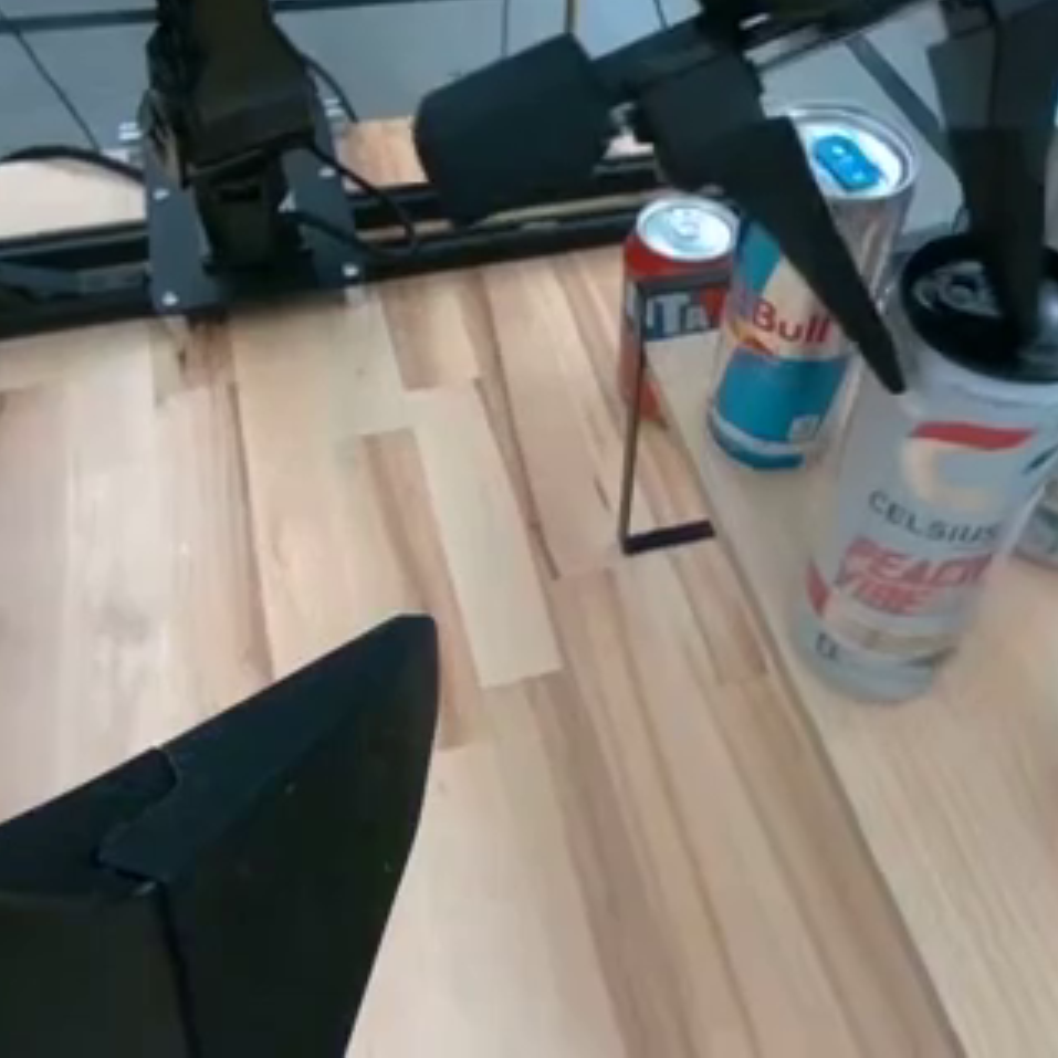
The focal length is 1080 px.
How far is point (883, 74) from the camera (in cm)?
253.3
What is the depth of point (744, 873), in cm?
46.7
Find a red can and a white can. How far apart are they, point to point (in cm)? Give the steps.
Red can: at (684, 233), depth ≈ 55.5 cm
White can: at (950, 442), depth ≈ 25.7 cm
Difference across the image ≈ 12.9 cm
Depth difference = 55.5 − 25.7 = 29.8 cm
Total distance = √(difference across the image² + depth difference²) = √(12.9² + 29.8²) = 32.5 cm
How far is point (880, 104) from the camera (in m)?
2.447
